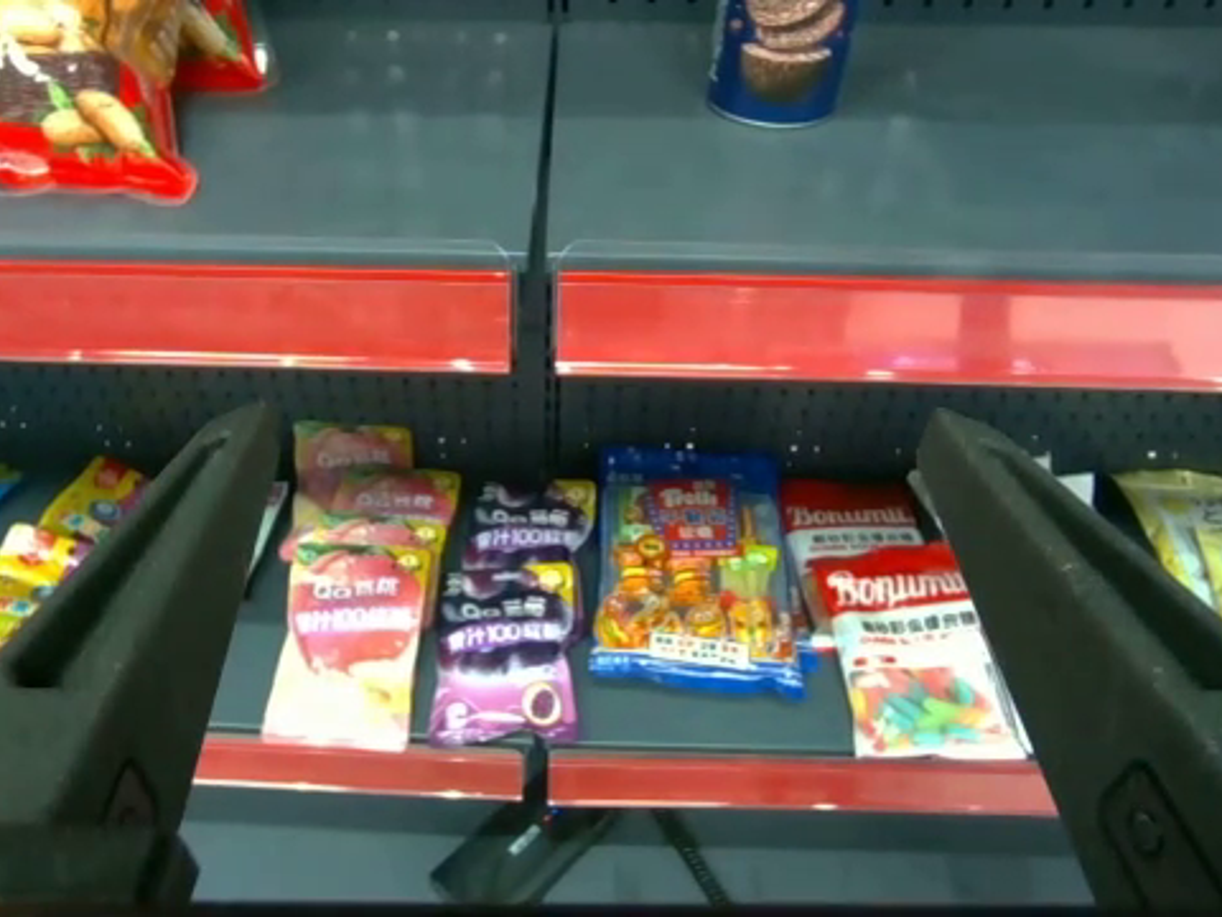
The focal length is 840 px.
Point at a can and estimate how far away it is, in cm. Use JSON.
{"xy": [772, 85], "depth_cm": 39.2}
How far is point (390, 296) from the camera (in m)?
0.32
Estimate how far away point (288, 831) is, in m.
0.92
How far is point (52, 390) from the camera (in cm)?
79.7
